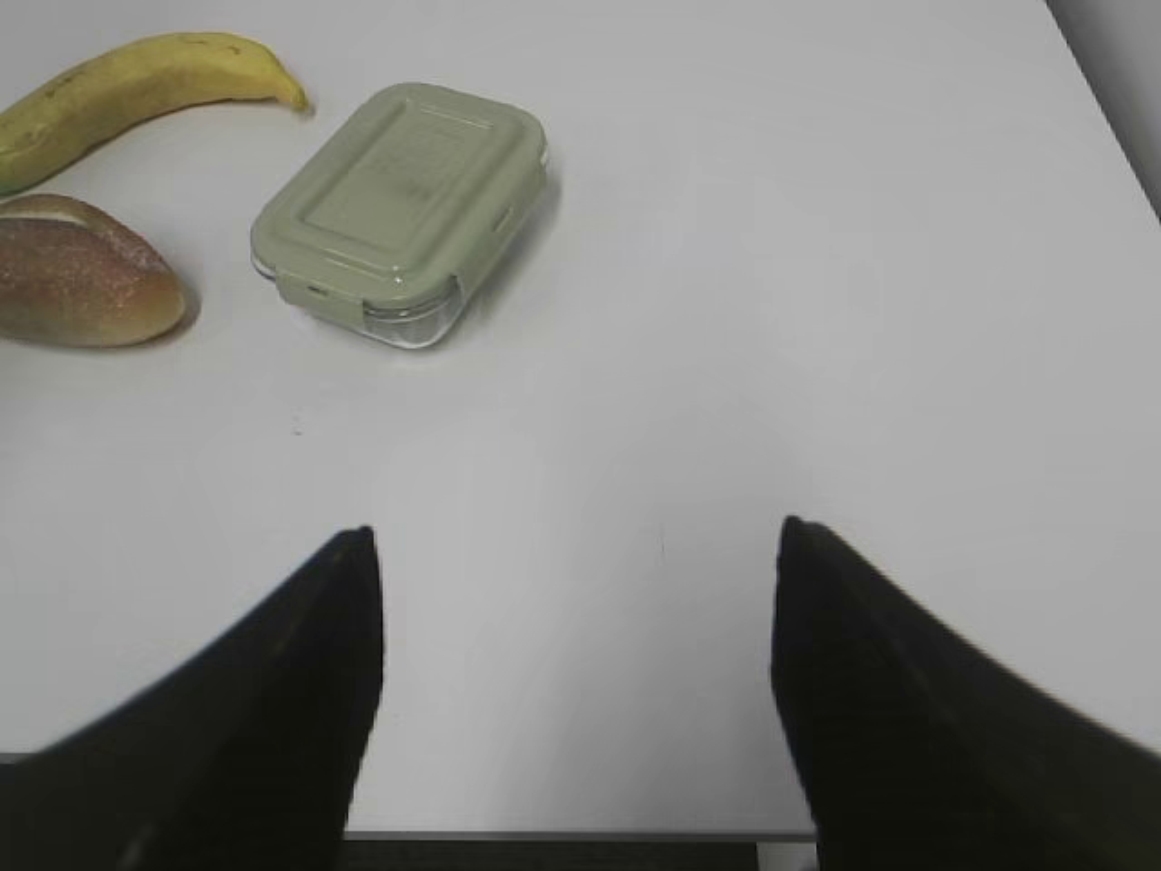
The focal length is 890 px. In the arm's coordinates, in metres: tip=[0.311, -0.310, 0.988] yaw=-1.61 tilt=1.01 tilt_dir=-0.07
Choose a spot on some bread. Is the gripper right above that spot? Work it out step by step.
Bread: pixel (86, 282)
Going straight down, the gripper lands at: (533, 836)
Gap right in the picture ≈ -0.203 m
Gap up in the picture ≈ 0.225 m
Picture right, in the arm's axes = (cos(yaw), sin(yaw)) = (cos(-1.61), sin(-1.61)) = (-0.039, -0.999)
Picture up, in the arm's axes = (-sin(yaw), cos(yaw)) = (0.999, -0.039)
Move = gap right × picture right + gap up × picture up = -0.203 × (-0.039, -0.999) + 0.225 × (0.999, -0.039) = (0.233, 0.194) m
New position = tip + move = (0.311, -0.310) + (0.233, 0.194) = (0.544, -0.116) m
Length of the move = √(0.233² + 0.194²) = 0.303 m
Lined up (within 0.02 m)? 0.303 ≥ 0.02, so no
